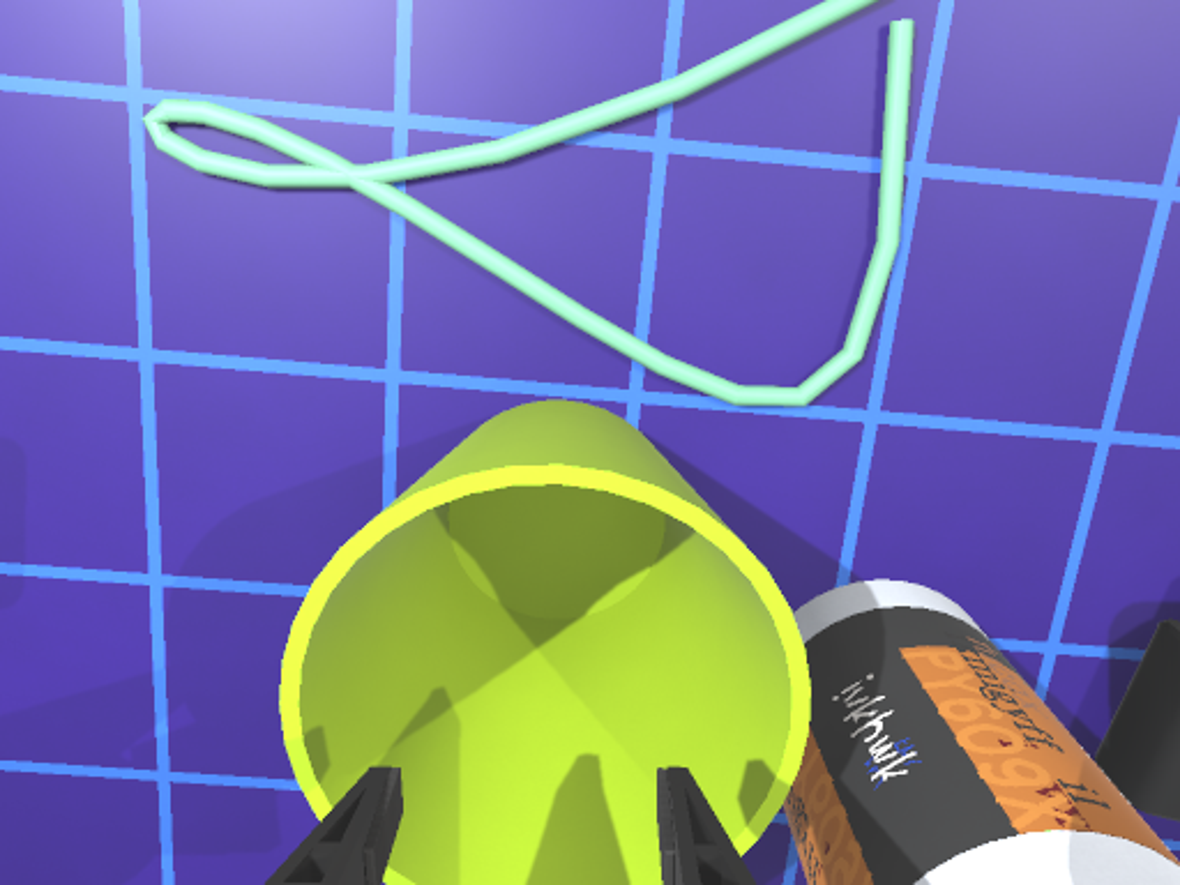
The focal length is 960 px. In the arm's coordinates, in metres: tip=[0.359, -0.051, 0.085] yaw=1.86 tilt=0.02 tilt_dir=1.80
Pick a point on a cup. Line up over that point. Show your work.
Cup: pixel (547, 660)
Where the gripper would land: (550, 510)
Gap right in the image ≈ -0.001 m
Gap up in the image ≈ -0.031 m
Image right, in the arm's axes = (cos(yaw), sin(yaw)) = (cos(1.86), sin(1.86)) = (-0.285, 0.958)
Image up, in the arm's axes = (-sin(yaw), cos(yaw)) = (-0.958, -0.285)
Move = gap right × image right + gap up × image up = -0.001 × (-0.285, 0.958) + (-0.031) × (-0.958, -0.285) = (0.030, 0.008) m
New position = tip + move = (0.359, -0.051) + (0.030, 0.008) = (0.389, -0.043) m
Distance to move = √(0.030² + 0.008²) = 0.031 m
Lined up to begin with (within 0.02 m)? 0.031 ≥ 0.02, so no
